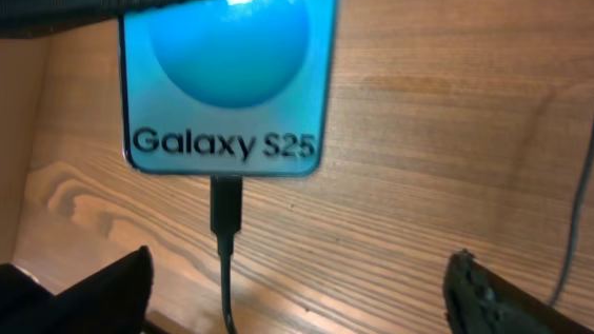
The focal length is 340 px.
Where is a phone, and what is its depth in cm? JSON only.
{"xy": [225, 55], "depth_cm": 10.9}
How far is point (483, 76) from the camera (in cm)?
30.1
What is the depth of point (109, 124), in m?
0.585
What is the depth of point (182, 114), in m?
0.113
